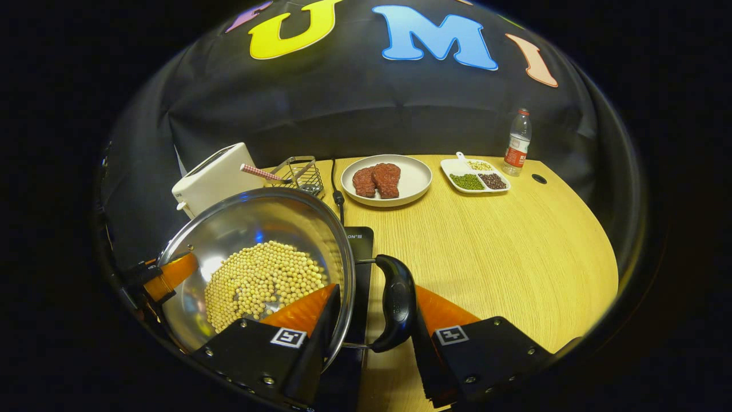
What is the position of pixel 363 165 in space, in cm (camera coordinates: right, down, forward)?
(-0.7, -13.1, 45.2)

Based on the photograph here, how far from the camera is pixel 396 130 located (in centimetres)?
47.9

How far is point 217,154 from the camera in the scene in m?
0.335

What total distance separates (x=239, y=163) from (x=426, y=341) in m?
0.477

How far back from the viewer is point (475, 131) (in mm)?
439

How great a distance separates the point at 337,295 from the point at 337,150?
505mm

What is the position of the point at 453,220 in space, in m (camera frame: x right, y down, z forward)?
(0.157, 0.020, 0.307)

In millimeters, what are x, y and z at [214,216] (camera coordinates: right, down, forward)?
(-211, 9, 187)

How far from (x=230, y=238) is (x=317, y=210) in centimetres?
16.0

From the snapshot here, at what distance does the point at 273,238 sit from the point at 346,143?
16.09 inches

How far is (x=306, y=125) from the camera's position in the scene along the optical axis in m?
0.464

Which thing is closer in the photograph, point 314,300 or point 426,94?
point 314,300

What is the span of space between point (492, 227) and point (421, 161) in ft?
0.996

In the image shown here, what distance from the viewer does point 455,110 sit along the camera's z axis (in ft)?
1.331

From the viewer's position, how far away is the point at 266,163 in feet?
1.786

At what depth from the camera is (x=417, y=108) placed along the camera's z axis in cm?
42.3

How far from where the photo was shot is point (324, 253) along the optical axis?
179 mm

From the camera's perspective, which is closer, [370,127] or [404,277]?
[404,277]

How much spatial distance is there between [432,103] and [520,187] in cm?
35.0

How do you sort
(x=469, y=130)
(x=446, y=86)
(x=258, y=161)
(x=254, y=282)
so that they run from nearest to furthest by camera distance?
(x=254, y=282)
(x=446, y=86)
(x=469, y=130)
(x=258, y=161)

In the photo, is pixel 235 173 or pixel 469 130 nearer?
pixel 235 173

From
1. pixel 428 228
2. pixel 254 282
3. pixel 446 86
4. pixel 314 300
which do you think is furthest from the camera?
pixel 446 86

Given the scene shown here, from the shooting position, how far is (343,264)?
114mm
